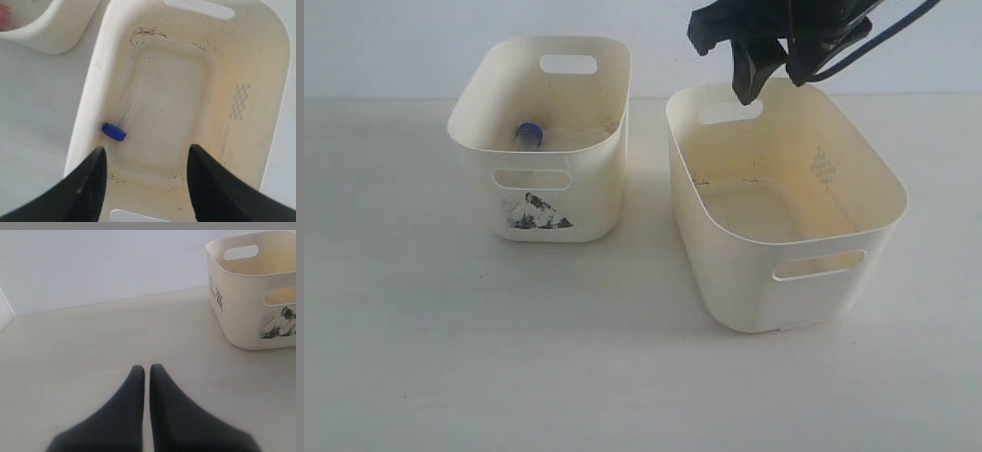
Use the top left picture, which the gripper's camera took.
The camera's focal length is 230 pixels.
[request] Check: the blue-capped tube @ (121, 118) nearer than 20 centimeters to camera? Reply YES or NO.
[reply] NO.
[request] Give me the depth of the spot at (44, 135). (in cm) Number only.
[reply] 34.0
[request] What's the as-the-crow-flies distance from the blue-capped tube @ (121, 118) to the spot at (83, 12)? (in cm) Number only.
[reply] 15.3
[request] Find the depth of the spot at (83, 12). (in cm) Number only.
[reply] 29.1
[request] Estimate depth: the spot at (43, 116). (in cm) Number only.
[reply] 34.0
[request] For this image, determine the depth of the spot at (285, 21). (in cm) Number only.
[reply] 36.4
